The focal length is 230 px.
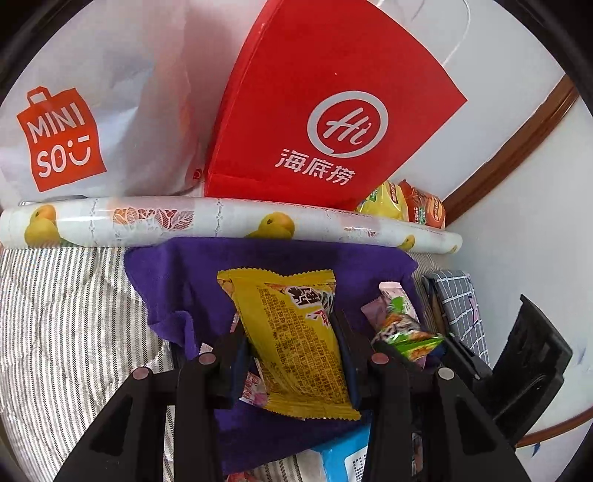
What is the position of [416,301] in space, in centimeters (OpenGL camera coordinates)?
(19.0, -6.8, -30.8)

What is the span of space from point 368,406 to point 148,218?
0.20m

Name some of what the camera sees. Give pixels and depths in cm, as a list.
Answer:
- red paper bag (326, 74): 13.9 cm

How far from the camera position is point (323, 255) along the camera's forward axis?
0.907 feet

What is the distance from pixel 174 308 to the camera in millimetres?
164

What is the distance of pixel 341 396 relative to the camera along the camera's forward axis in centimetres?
7.9

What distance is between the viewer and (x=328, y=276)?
135 millimetres

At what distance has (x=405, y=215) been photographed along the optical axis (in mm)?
427

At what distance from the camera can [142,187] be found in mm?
174

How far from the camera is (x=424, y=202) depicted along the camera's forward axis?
18.28 inches

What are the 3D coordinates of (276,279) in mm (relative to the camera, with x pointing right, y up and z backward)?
(-8, -11, -116)

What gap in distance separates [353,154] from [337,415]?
24.0 cm

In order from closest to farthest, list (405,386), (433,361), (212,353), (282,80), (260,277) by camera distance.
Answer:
(405,386) < (212,353) < (260,277) < (282,80) < (433,361)

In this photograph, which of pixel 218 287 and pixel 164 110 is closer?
pixel 164 110

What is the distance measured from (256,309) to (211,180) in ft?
0.61

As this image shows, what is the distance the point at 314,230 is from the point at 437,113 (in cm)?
20.4

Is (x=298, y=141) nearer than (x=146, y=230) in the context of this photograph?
No

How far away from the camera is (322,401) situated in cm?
8.1
